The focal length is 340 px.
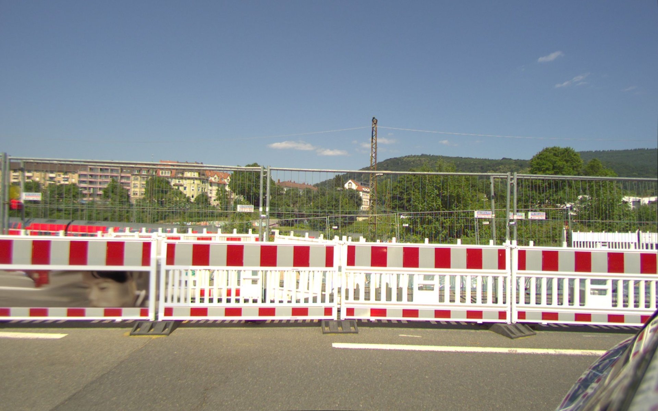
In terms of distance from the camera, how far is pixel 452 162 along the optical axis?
72.9 feet

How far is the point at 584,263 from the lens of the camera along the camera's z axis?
1172 cm

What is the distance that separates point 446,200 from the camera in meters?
20.3

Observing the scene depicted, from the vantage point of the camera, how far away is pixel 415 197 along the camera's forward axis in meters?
21.8

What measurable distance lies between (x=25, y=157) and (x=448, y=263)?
13517mm

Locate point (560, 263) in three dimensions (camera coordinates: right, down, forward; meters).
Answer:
(8.44, 2.15, 12.18)

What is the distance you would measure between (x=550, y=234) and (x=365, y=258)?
1031 centimetres

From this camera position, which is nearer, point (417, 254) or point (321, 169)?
point (321, 169)

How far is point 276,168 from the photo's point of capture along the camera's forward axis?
4.76 metres

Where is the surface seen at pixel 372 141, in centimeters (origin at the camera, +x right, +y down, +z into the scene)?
(439, -538, 3149)

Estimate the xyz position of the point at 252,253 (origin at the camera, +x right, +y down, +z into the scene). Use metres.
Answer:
(-4.75, 3.30, 22.27)

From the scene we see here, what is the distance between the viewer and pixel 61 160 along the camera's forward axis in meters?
4.54

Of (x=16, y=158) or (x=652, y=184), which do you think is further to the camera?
(x=652, y=184)

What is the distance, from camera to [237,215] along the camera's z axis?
2500 cm

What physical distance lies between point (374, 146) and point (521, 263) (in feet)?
65.1

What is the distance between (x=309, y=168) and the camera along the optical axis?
4.71m

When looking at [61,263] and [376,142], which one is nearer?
[61,263]

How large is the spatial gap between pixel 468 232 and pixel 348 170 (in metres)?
18.2

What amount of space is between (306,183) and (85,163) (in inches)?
120

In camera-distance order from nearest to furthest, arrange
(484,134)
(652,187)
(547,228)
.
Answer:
(652,187), (547,228), (484,134)

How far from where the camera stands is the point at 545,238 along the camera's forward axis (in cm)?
1769

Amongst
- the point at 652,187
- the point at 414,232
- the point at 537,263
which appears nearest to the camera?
the point at 652,187

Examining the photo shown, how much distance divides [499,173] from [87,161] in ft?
18.3
